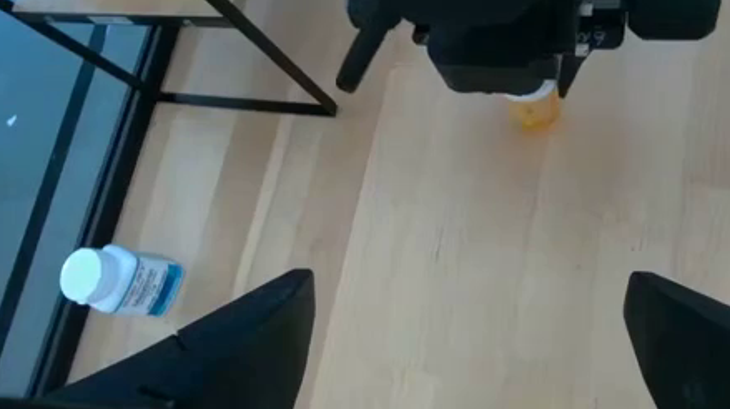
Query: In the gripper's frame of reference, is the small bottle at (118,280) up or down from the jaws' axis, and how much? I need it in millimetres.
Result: down: 136 mm
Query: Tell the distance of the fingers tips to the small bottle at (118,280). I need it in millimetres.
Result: 389 mm
